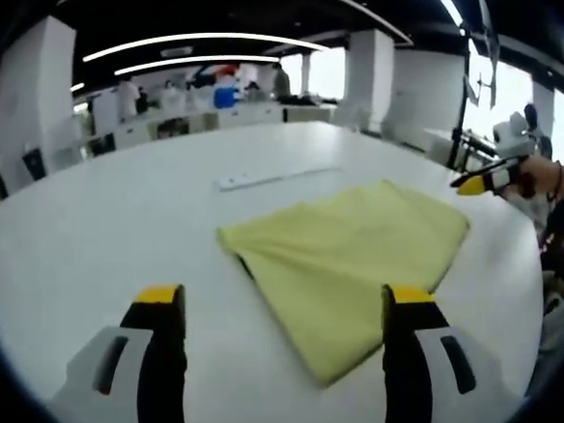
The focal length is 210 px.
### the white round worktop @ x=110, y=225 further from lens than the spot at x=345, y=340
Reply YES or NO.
YES

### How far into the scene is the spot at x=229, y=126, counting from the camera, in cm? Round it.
About 208cm.

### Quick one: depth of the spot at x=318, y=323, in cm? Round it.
It's 15cm away.

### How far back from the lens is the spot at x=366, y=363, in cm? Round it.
The spot at x=366, y=363 sits about 12cm away.

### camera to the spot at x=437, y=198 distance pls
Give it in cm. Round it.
The camera is 36cm from the spot at x=437, y=198.

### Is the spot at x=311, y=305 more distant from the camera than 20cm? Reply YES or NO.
NO

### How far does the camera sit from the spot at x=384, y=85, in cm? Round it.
That's 333cm.

